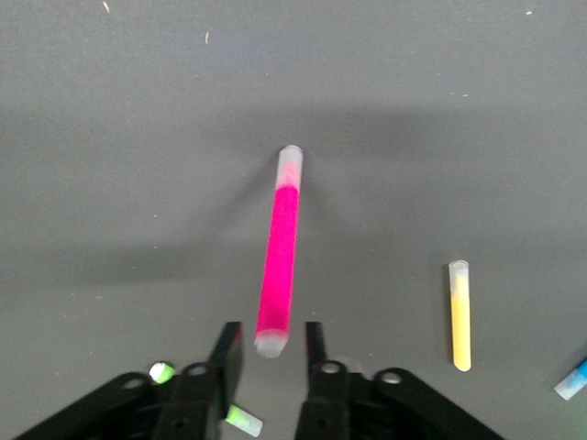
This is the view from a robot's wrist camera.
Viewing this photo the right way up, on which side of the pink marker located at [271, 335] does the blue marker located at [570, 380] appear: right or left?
Right.
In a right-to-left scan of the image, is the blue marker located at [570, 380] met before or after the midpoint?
Before.
